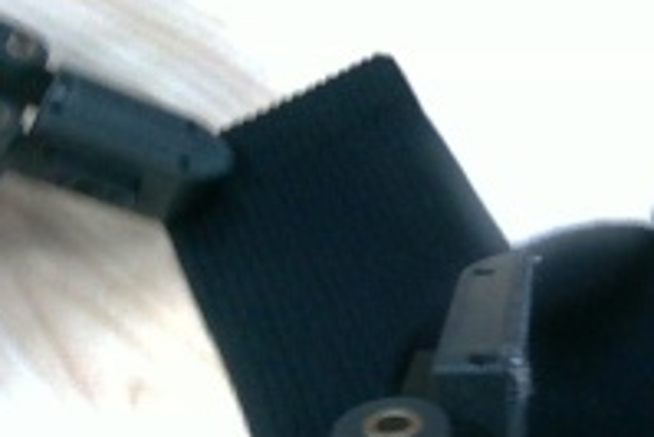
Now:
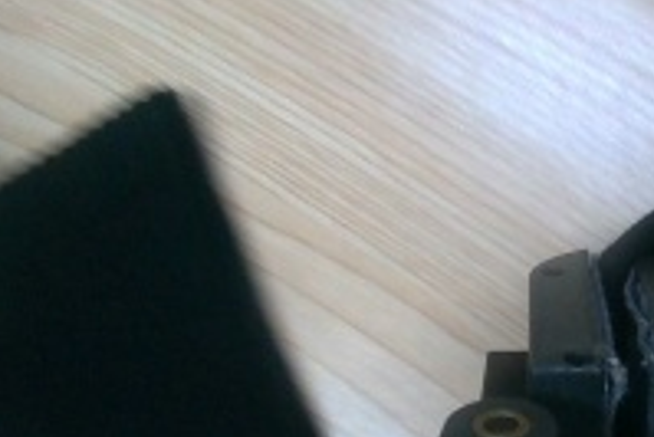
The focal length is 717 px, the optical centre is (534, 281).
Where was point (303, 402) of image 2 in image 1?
[416, 104]
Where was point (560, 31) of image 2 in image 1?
out of view
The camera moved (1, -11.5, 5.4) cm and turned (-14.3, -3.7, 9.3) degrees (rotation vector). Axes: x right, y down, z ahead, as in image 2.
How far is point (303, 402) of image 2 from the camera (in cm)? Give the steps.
Match in image 1: (416, 104)
Lens distortion: small
With the camera's turn undone = (416, 104) rotated by (14.3, 3.7, -9.3) degrees = (409, -78)
Disparity in y = -78 - 402 = -480 px
Pixels from centre = -78 - 281 = -359 px
Depth = (focal length · move down - pixels from centre · move ahead) / disparity = (717 · (-11.5) - (-359) · 5.4) / (-480) = (-8245.5 - (-1938.6)) / (-480) = -6306.9 / (-480) = 13.1 cm
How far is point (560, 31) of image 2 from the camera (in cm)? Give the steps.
Match in image 1: out of view, so can't triangulate
Depth by eye ≈ 14.1 cm
